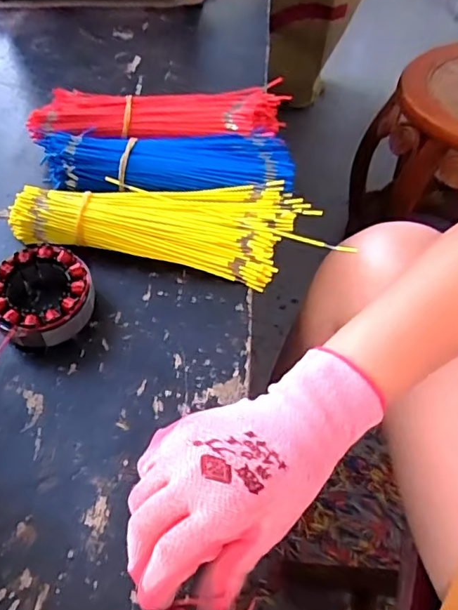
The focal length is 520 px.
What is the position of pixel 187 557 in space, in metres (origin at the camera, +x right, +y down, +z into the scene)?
(-0.022, 0.122, 0.248)

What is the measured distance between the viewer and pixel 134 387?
0.401m

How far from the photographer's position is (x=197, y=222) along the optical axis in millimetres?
464

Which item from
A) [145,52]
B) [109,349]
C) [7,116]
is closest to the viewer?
[109,349]

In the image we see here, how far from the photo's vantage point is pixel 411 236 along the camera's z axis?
1.670ft

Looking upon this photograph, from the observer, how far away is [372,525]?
0.905 meters

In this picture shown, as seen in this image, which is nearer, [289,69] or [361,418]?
[361,418]

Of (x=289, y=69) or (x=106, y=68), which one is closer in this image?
(x=106, y=68)

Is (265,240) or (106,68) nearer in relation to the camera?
(265,240)

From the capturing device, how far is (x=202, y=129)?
21.19 inches

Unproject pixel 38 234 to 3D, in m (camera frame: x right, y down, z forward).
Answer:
(-0.180, -0.066, 0.463)

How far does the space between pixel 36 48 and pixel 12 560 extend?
651mm

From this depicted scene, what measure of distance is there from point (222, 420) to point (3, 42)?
26.90 inches

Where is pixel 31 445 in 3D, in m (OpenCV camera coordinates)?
(-0.151, 0.107, 0.370)

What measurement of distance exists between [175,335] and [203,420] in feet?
0.486

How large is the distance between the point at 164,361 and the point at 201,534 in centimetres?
18.4

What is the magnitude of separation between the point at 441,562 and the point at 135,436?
0.280 meters

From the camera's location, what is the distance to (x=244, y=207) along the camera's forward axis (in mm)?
476

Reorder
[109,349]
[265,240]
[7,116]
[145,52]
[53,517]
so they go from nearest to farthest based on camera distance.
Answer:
[53,517], [109,349], [265,240], [7,116], [145,52]

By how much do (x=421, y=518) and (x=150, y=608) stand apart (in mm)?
296

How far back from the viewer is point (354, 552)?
877 millimetres

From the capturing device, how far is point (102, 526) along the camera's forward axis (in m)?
0.338

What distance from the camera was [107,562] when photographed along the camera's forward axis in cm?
32.5
